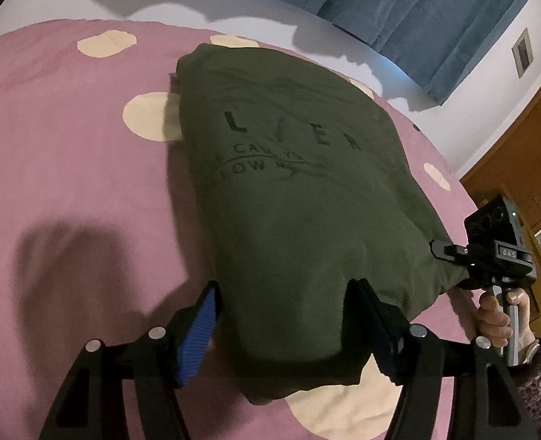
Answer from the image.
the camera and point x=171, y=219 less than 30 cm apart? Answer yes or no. Yes
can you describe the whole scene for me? a dark green piece of clothing with faded lettering lies bunched up on a pink surface with cream polka dots. black gripper fingers reach in from the bottom, and a hand holding another black gripper has hold of the cloth on the right. there's a pale wall, a bluish-grey curtain and something brown and wooden in the background.
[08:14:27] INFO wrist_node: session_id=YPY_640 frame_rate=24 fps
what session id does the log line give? the session id is YPY_640.
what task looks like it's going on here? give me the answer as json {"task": "handling or folding a garment on a bed"}
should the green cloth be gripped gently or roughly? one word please gently
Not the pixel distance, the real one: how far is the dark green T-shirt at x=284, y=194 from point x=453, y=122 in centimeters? It's about 166.9 cm.
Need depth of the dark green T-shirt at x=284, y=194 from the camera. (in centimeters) Its depth is about 11.5 cm.
